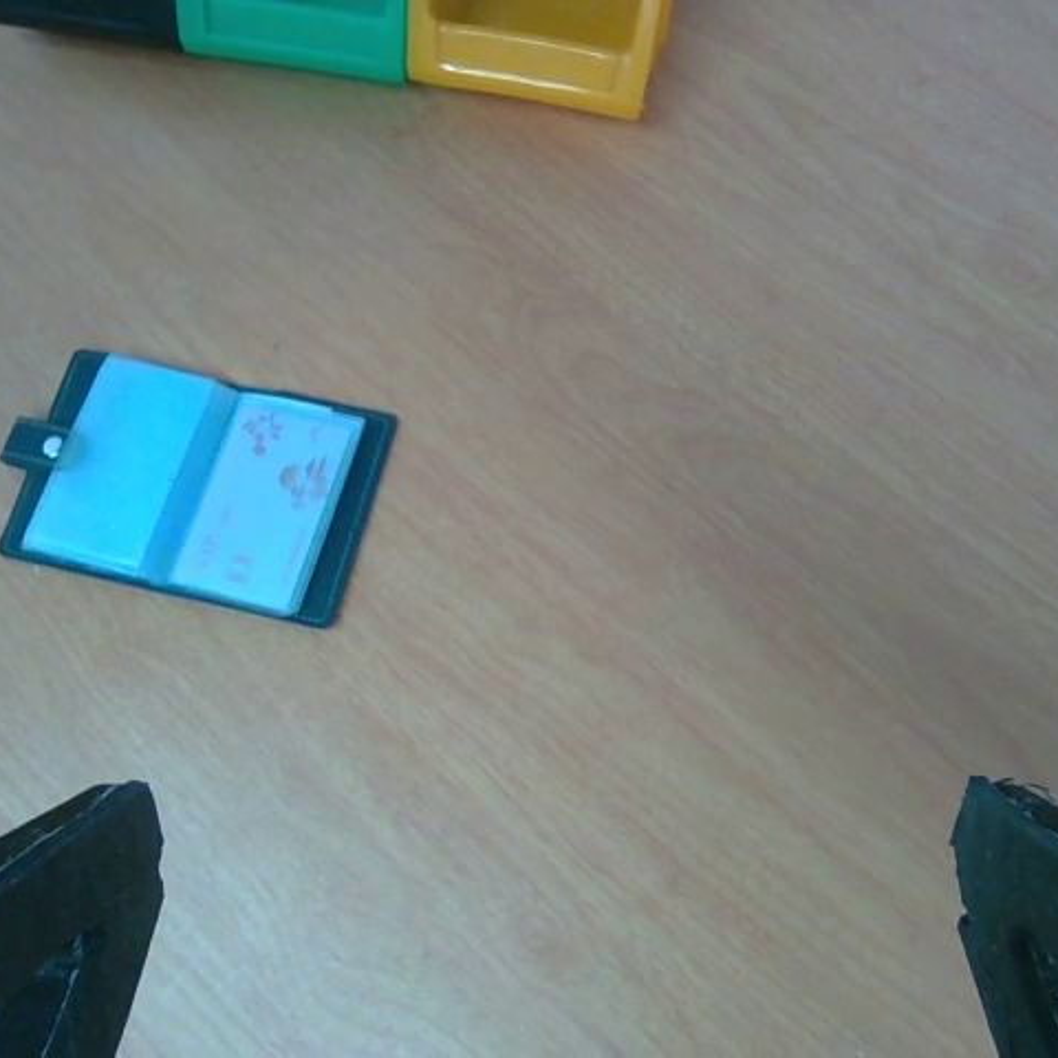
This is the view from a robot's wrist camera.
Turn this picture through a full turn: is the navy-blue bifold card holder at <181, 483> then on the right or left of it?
left
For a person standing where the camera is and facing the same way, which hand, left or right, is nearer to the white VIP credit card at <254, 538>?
left
